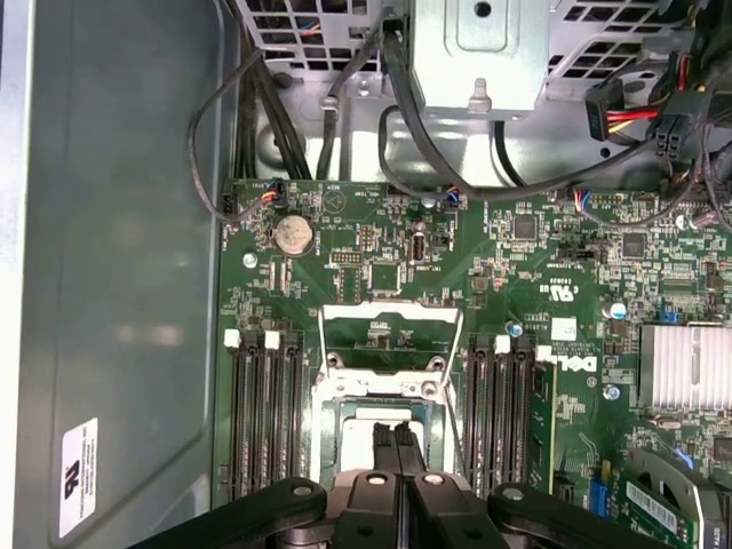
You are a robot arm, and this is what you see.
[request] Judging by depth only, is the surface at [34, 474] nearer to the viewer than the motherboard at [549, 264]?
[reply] Yep
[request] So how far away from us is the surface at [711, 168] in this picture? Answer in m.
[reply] ~0.231 metres
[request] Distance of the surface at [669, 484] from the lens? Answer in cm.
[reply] ~19.0 centimetres
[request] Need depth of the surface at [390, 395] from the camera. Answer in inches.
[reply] ~9.4 inches
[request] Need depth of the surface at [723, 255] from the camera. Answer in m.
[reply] ~0.242 metres
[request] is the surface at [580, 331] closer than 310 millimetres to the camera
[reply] Yep
